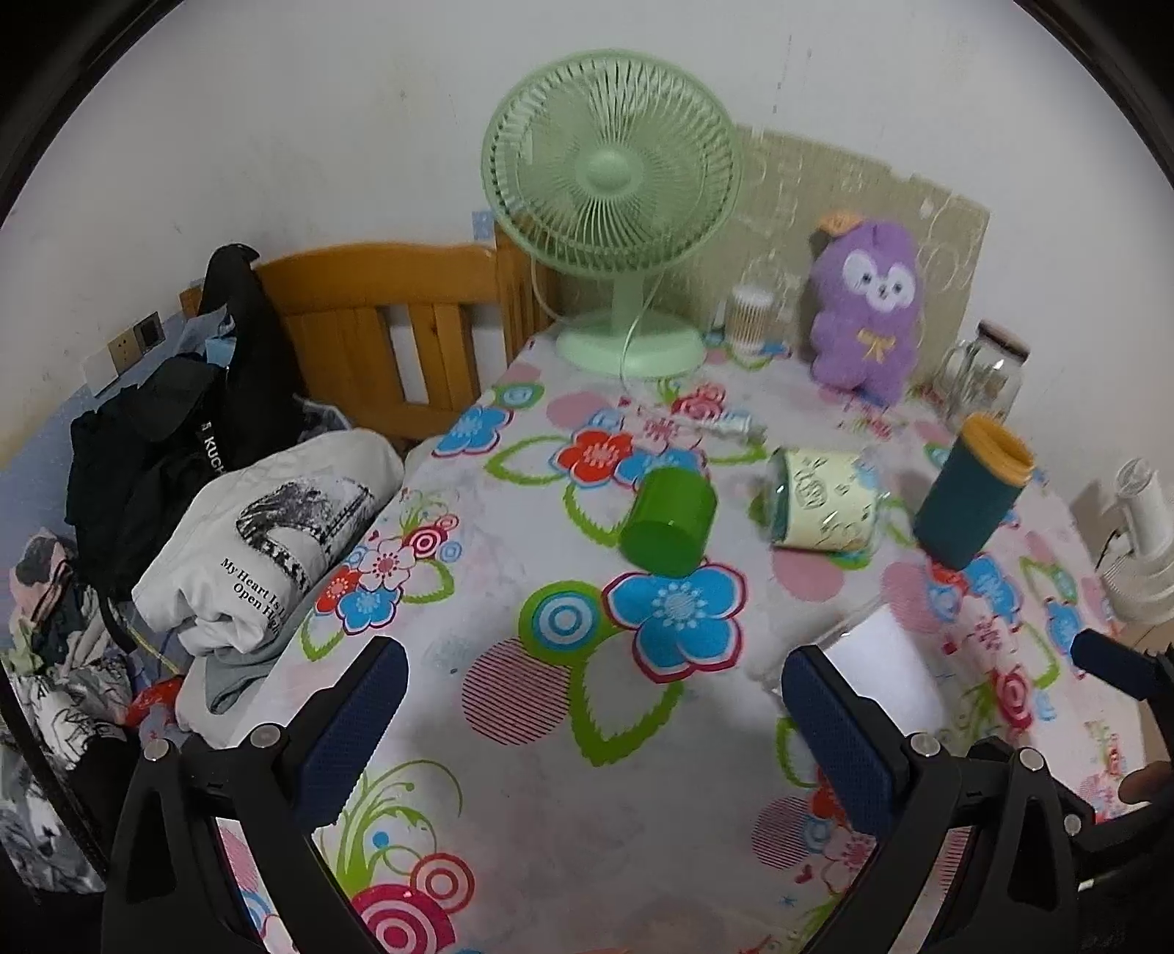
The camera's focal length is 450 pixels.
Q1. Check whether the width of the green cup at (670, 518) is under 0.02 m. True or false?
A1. False

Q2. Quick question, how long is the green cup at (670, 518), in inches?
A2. Around 2.6 in

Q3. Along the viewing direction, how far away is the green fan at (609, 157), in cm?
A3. Around 26.7 cm

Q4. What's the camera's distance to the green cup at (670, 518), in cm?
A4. Around 24.5 cm

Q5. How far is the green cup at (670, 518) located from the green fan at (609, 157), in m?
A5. Around 0.278 m

